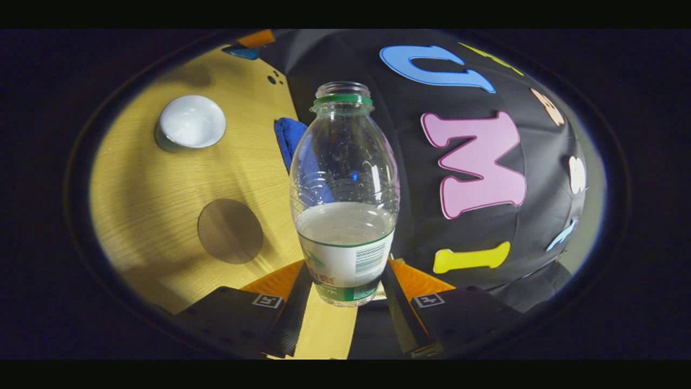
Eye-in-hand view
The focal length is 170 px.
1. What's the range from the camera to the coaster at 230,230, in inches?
~6.6 in
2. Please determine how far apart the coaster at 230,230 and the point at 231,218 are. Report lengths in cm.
~1.8 cm
